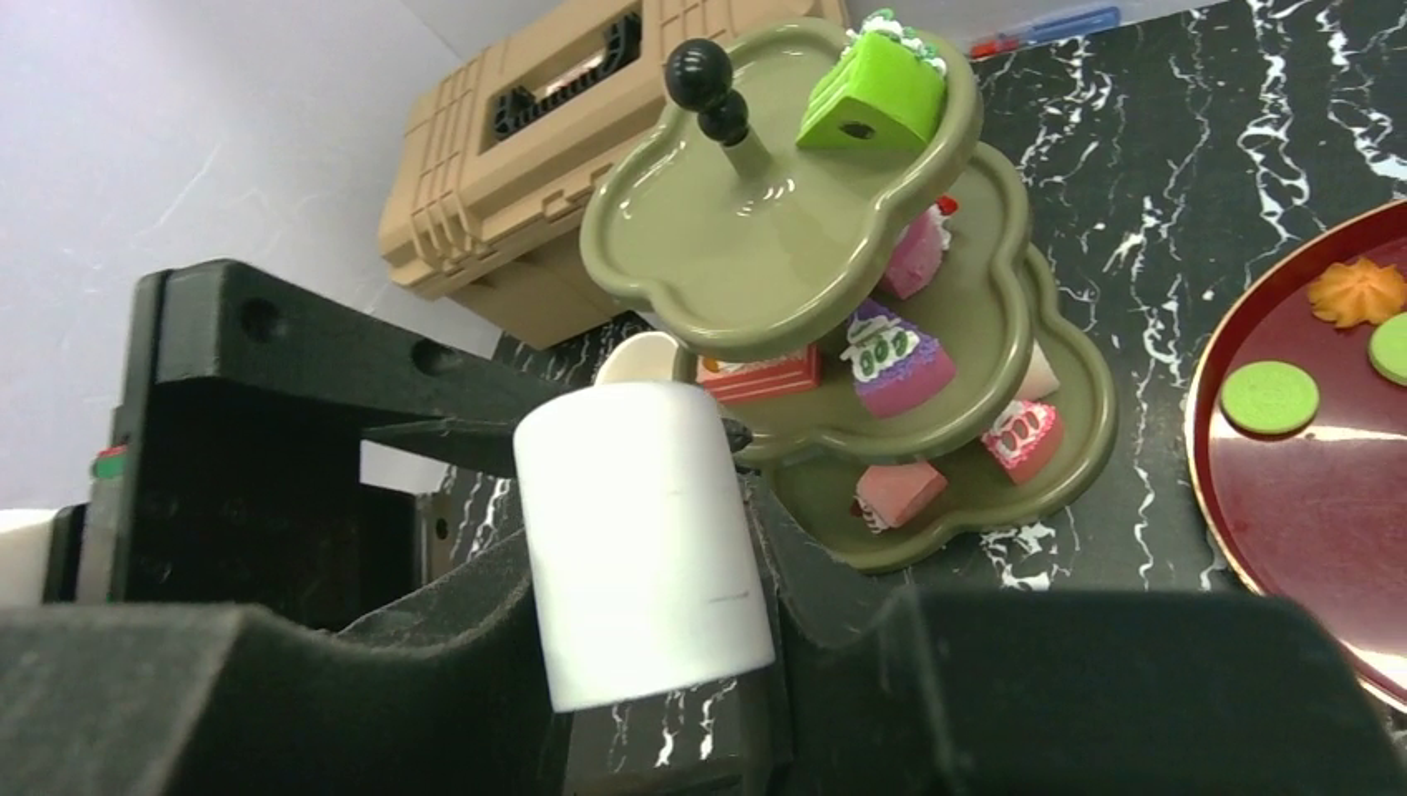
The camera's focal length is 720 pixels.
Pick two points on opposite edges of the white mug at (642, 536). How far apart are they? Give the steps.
True size: about 2.8 cm
Opposite edges: (531, 559), (743, 517)
Size in pixels = sqrt((743 - 531)^2 + (559 - 517)^2) = 216 px
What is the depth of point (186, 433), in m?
0.120
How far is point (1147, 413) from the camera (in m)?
0.446
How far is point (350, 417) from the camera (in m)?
0.138
